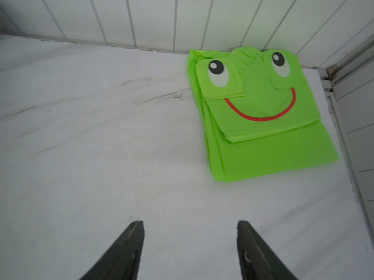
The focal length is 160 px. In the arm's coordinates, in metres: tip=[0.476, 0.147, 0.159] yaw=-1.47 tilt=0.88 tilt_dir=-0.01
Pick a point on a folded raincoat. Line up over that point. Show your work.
Folded raincoat: pixel (260, 115)
Spot straight below the gripper: (178, 220)
Offset right in the image ~ 0.139 m
Offset up in the image ~ 0.158 m
Image right, in the arm's axes = (cos(yaw), sin(yaw)) = (cos(-1.47), sin(-1.47)) = (0.101, -0.995)
Image up, in the arm's axes = (-sin(yaw), cos(yaw)) = (0.995, 0.101)
Move = offset right * image right + offset up * image up = 0.139 * (0.101, -0.995) + 0.158 * (0.995, 0.101) = (0.171, -0.122) m
New position = tip + move = (0.476, 0.147) + (0.171, -0.122) = (0.647, 0.025) m
Distance to move = sqrt(0.171**2 + (-0.122)**2) = 0.210 m
Already lined up (within 0.02 m)? 0.210 >= 0.02, so no
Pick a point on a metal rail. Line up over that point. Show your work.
Metal rail: pixel (345, 136)
Spot straight below the gripper: (178, 220)
Offset right in the image ~ 0.363 m
Offset up in the image ~ 0.157 m
Image right, in the arm's axes = (cos(yaw), sin(yaw)) = (cos(-1.47), sin(-1.47)) = (0.101, -0.995)
Image up, in the arm's axes = (-sin(yaw), cos(yaw)) = (0.995, 0.101)
Move = offset right * image right + offset up * image up = 0.363 * (0.101, -0.995) + 0.157 * (0.995, 0.101) = (0.193, -0.345) m
New position = tip + move = (0.476, 0.147) + (0.193, -0.345) = (0.669, -0.198) m
Distance to move = sqrt(0.193**2 + (-0.345)**2) = 0.395 m
Already lined up (within 0.02 m)? 0.395 >= 0.02, so no
